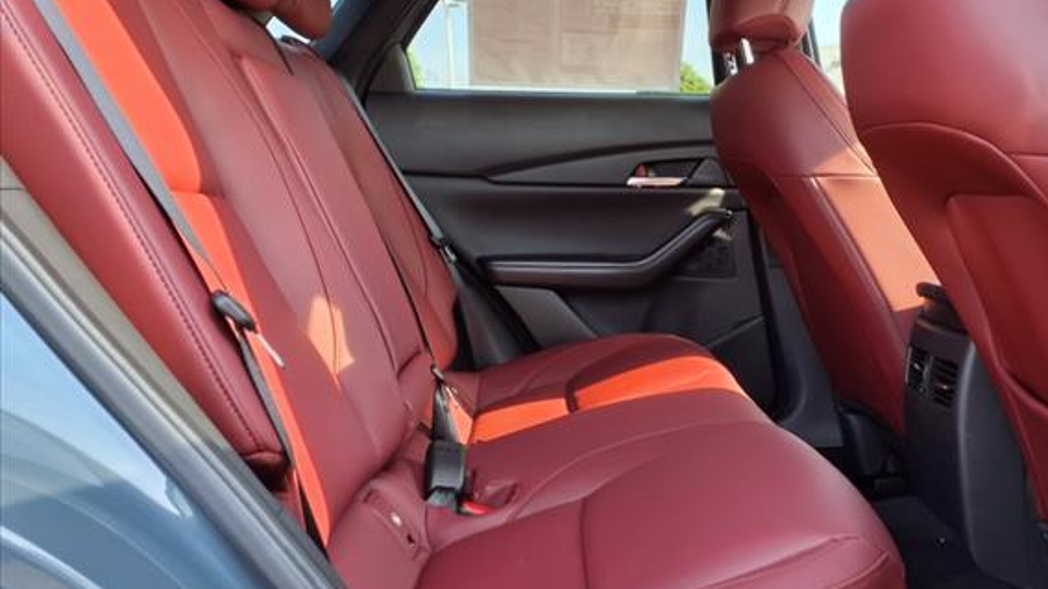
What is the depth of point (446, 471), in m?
1.007
